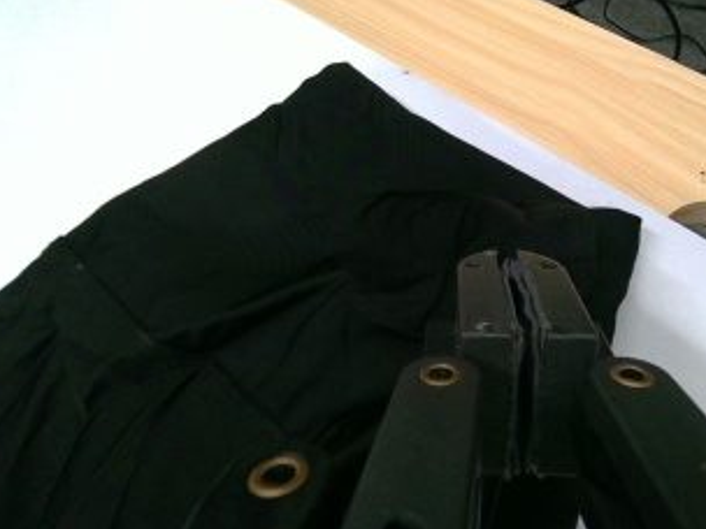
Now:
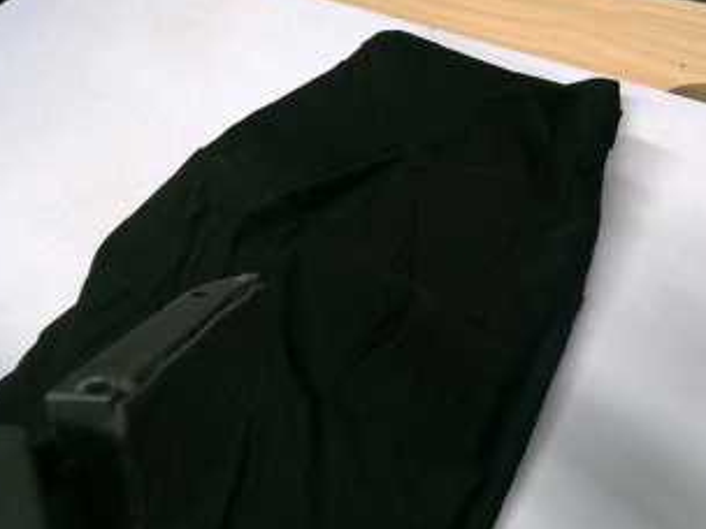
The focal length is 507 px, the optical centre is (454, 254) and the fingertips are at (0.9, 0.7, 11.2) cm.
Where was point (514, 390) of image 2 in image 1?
out of view
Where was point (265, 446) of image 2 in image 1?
out of view
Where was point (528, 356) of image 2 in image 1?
out of view
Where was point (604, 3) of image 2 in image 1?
[617, 63]
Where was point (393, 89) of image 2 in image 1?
[338, 165]
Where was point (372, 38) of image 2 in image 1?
[318, 74]
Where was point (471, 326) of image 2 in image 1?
out of view
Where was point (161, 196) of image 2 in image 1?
out of view
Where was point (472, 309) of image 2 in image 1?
out of view
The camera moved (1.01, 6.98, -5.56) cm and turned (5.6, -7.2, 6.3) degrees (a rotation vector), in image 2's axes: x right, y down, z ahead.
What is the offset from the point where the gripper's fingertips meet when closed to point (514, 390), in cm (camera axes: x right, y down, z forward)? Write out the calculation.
Match in image 1: out of view, so can't triangulate
Estimated depth ≈ 15.6 cm
Right of the camera = (x - centre x) * depth / focal length = (514 - 454) * 15.6 / 507 = 1.8 cm
Down from the camera = (y - centre y) * depth / focal length = (390 - 254) * 15.6 / 507 = 4.2 cm
From the fingertips = (right, down, depth) - fingertips = (1.8, 4.2, 15.6) - (0.9, 0.7, 11.2) = (0.9, 3.5, 4.4) cm
Is that point where the fingertips would close? no
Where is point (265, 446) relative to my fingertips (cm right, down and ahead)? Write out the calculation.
Match in image 1: out of view, so can't triangulate
Estimated depth ≈ 16.4 cm
Right of the camera = (x - centre x) * depth / focal length = (265 - 454) * 16.4 / 507 = -6.1 cm
Down from the camera = (y - centre y) * depth / focal length = (446 - 254) * 16.4 / 507 = 6.2 cm
From the fingertips = (right, down, depth) - fingertips = (-6.1, 6.2, 16.4) - (0.9, 0.7, 11.2) = (-7.0, 5.5, 5.2) cm
Is that point where the fingertips would close? no
